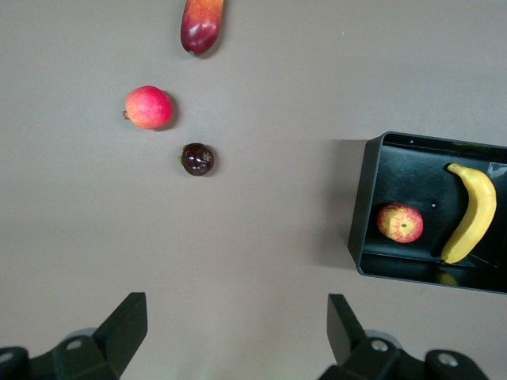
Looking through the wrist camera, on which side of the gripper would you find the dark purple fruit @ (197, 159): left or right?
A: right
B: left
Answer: B
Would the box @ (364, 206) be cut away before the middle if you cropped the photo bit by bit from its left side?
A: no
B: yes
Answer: A
